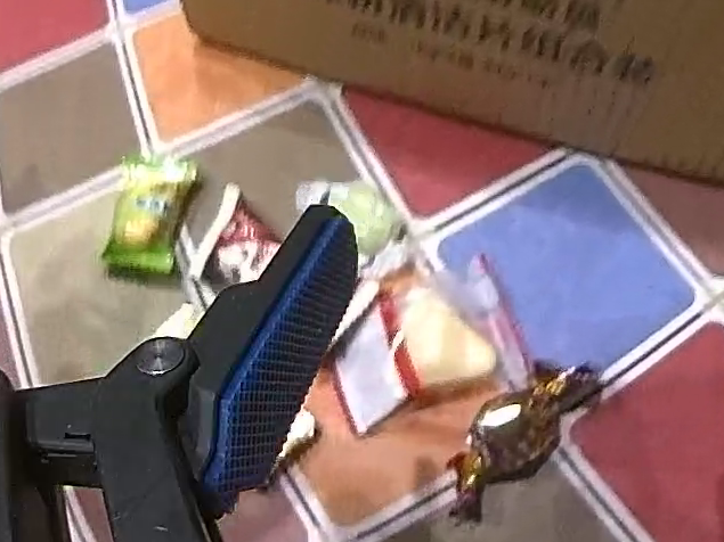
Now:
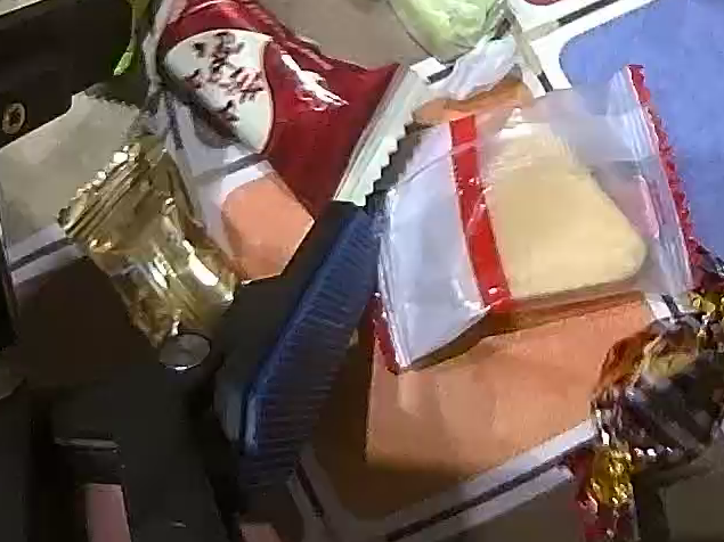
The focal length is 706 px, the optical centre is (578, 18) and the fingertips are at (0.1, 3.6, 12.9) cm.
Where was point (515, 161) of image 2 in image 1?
[417, 310]
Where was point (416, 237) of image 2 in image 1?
[363, 355]
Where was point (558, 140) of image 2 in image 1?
[440, 297]
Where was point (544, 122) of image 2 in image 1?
[431, 288]
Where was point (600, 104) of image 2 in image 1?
[463, 276]
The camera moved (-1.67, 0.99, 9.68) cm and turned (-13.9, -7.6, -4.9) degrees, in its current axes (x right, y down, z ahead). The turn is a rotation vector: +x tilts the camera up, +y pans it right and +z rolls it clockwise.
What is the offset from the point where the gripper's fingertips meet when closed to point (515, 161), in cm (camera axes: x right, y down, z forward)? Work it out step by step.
Match in image 1: (417, 310)
Lens distortion: too large to triangulate
Depth by eye ≈ 12.1 cm
Right of the camera = (x - centre x) · depth / focal length = (515 - 578) · 12.1 / 706 = -1.1 cm
Down from the camera = (y - centre y) · depth / focal length = (161 - 18) · 12.1 / 706 = 2.5 cm
From the fingertips = (right, down, depth) - fingertips = (-1.1, 2.5, 12.1) - (0.1, 3.6, 12.9) = (-1.2, -1.1, -0.8) cm
Between the fingers? maybe
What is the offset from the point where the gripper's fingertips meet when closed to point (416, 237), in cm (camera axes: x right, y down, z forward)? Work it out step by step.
Match in image 1: (363, 355)
Lens distortion: too large to triangulate
Depth by eye ≈ 11.7 cm
Right of the camera ≈ -2.8 cm
Down from the camera ≈ 3.8 cm
From the fingertips = (right, down, depth) - fingertips = (-2.8, 3.8, 11.7) - (0.1, 3.6, 12.9) = (-2.9, 0.2, -1.2) cm
Between the fingers? maybe
